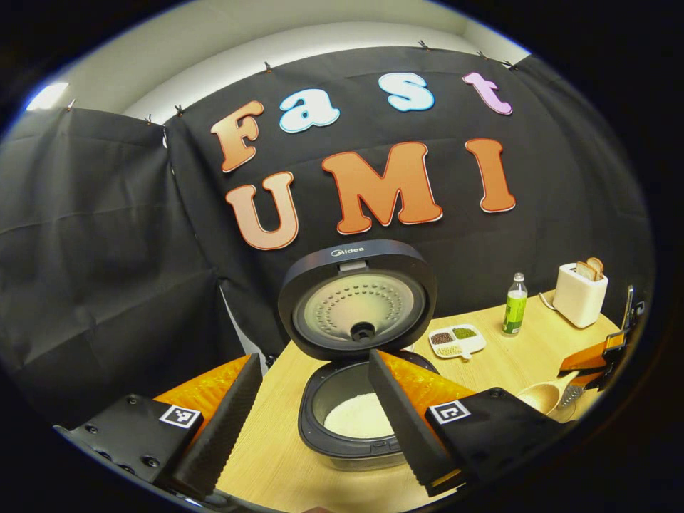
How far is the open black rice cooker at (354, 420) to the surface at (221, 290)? 0.921m.
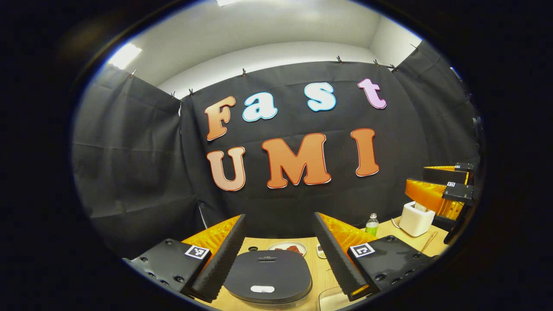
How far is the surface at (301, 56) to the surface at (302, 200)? 1.255m.
